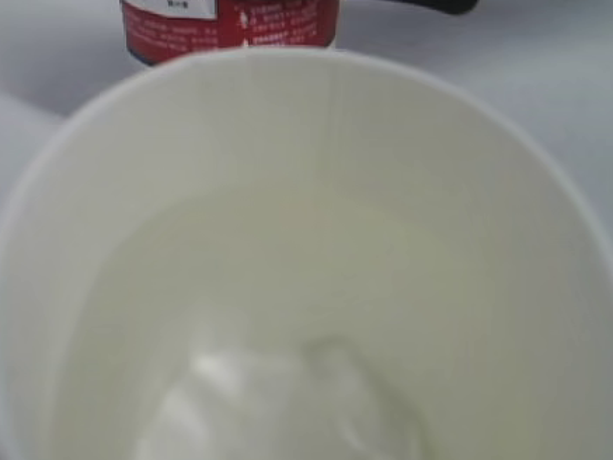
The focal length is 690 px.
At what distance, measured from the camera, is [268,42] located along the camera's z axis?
162mm

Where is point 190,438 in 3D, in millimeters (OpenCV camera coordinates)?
(-24, 42, 140)

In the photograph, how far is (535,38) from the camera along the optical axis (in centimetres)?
29.0

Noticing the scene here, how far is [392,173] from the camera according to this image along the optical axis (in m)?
0.12

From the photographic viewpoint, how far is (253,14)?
15.6 cm

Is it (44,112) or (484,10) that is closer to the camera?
(44,112)

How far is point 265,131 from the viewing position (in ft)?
0.37

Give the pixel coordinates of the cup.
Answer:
(307, 323)

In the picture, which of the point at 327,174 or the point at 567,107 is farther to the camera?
the point at 567,107

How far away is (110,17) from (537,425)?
24.3 cm

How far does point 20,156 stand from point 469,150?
143 mm

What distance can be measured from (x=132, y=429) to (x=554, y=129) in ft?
0.56

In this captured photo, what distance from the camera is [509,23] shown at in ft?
0.98

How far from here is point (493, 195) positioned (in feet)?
0.36

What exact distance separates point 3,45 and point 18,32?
1.2 centimetres

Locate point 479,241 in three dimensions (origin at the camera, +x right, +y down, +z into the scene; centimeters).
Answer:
(2.8, 0.2, 11.5)

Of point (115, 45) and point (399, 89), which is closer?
point (399, 89)

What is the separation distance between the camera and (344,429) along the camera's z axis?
0.14m
